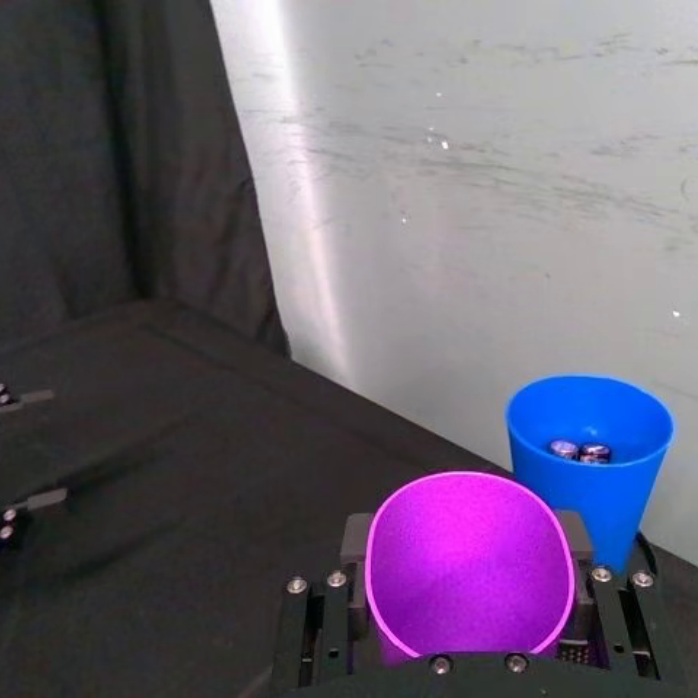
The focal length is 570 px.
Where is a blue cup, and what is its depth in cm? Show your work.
Location: (612, 502)
Opposite edges: (509, 438), (651, 489)
Apparent size = sqrt((651 - 509)^2 + (489 - 438)^2) = 151 px
Physical size: about 5.4 cm
Distance from the camera = focal length * physical size / apparent size = 570 * 5.4 / 151 = 20.4 cm
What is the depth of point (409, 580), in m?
0.17
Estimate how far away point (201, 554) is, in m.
0.40
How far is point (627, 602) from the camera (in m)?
0.14
